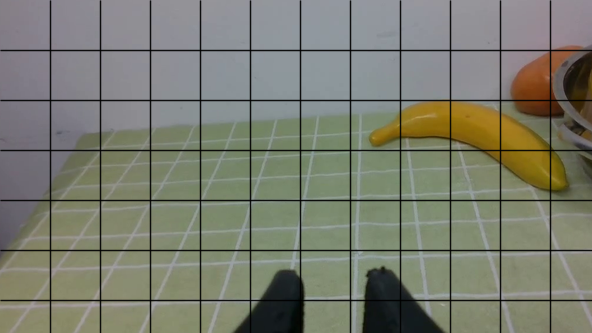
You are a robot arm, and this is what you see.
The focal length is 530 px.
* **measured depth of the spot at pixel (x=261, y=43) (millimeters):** 512
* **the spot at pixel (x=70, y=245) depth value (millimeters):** 415
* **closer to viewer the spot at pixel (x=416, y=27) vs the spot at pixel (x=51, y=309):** spot at pixel (x=51, y=309)
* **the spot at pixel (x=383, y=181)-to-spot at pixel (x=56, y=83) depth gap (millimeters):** 120
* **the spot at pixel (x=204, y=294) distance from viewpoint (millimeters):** 342
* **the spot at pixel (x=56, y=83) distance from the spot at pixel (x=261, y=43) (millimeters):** 215
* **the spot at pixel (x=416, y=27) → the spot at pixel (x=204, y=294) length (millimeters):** 313
